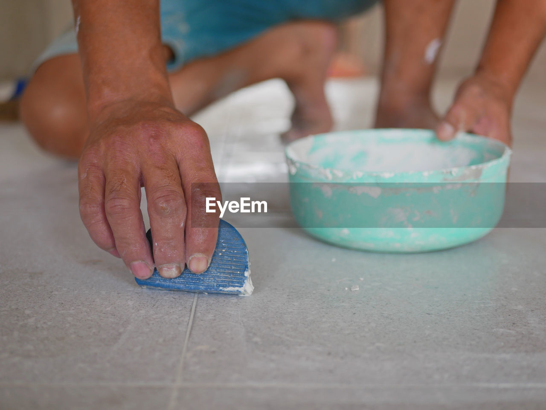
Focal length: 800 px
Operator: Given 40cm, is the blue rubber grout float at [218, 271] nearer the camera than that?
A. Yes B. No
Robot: B. No
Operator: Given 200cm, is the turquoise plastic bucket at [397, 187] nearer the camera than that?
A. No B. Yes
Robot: B. Yes
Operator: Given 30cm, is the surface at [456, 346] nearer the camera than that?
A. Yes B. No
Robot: B. No
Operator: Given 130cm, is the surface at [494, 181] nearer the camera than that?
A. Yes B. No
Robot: A. Yes
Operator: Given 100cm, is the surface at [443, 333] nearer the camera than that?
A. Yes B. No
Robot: A. Yes
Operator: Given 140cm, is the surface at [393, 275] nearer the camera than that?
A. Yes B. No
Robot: A. Yes
